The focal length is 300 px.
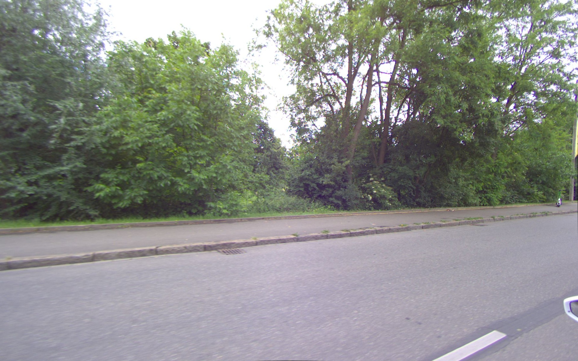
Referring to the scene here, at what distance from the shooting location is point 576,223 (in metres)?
11.8

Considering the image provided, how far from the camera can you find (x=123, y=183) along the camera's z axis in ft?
30.4

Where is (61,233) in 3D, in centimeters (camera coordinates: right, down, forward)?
(-510, 110, 659)

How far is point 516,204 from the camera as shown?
763 inches

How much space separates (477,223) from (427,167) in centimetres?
581

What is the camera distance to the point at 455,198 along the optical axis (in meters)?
17.6

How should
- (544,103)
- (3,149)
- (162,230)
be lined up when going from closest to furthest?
(162,230), (3,149), (544,103)

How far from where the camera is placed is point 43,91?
9.88 m

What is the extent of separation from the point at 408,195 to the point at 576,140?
23.2 meters

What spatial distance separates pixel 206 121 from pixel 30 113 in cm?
527

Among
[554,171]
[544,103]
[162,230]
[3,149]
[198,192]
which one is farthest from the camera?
[554,171]

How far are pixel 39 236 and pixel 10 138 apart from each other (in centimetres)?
600

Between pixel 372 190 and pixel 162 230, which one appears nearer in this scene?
pixel 162 230

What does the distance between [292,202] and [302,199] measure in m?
1.10

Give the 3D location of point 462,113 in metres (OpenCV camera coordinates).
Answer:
(8.27, -3.20, 14.32)

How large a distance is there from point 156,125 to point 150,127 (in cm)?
57

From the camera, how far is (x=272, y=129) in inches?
2105

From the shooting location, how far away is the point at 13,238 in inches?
240

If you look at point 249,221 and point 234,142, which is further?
point 234,142

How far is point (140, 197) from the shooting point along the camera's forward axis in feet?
28.6

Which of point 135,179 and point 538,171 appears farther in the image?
point 538,171

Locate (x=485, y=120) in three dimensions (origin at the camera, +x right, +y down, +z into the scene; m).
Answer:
(9.08, -2.82, 13.88)

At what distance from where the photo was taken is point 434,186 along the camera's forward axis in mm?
16806
